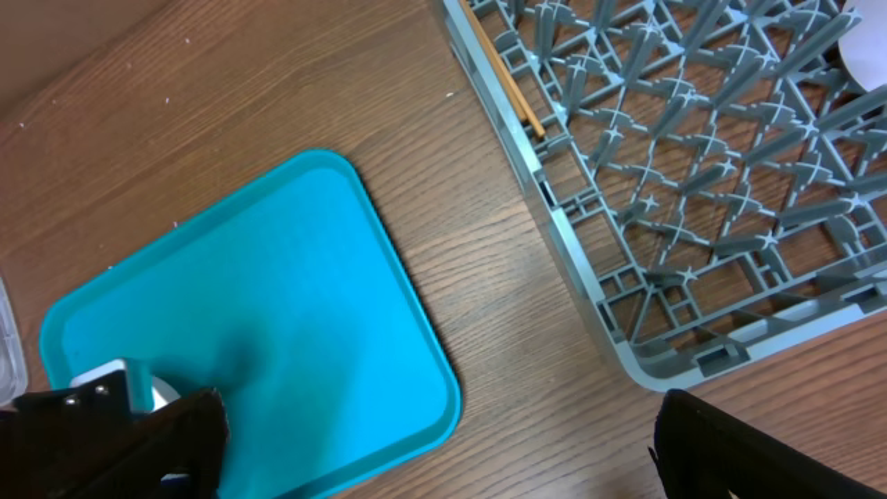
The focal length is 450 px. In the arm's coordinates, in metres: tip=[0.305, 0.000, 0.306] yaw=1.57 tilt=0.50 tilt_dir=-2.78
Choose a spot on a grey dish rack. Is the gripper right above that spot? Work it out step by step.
Grey dish rack: pixel (735, 219)
Going straight down, the gripper lands at: (507, 300)
Gap right in the image ≈ 0.180 m
Gap up in the image ≈ 0.069 m
Image right, in the arm's axes = (cos(yaw), sin(yaw)) = (cos(1.57), sin(1.57)) = (0.001, 1.000)
Image up, in the arm's axes = (-sin(yaw), cos(yaw)) = (-1.000, 0.001)
Move = gap right × image right + gap up × image up = 0.180 × (0.001, 1.000) + 0.069 × (-1.000, 0.001) = (-0.069, 0.180) m
New position = tip + move = (0.305, 0.000) + (-0.069, 0.180) = (0.236, 0.180) m
Distance to move = √((-0.069)² + 0.180²) = 0.193 m
Lined up (within 0.02 m)? 0.193 ≥ 0.02, so no
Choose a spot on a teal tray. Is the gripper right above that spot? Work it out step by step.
Teal tray: pixel (264, 307)
Going straight down, the gripper lands at: (507, 300)
Gap right in the image ≈ -0.243 m
Gap up in the image ≈ -0.012 m
Image right, in the arm's axes = (cos(yaw), sin(yaw)) = (cos(1.57), sin(1.57)) = (0.001, 1.000)
Image up, in the arm's axes = (-sin(yaw), cos(yaw)) = (-1.000, 0.001)
Move = gap right × image right + gap up × image up = -0.243 × (0.001, 1.000) + (-0.012) × (-1.000, 0.001) = (0.012, -0.243) m
New position = tip + move = (0.305, 0.000) + (0.012, -0.243) = (0.317, -0.243) m
Distance to move = √(0.012² + (-0.243)²) = 0.243 m
Lined up (within 0.02 m)? 0.243 ≥ 0.02, so no
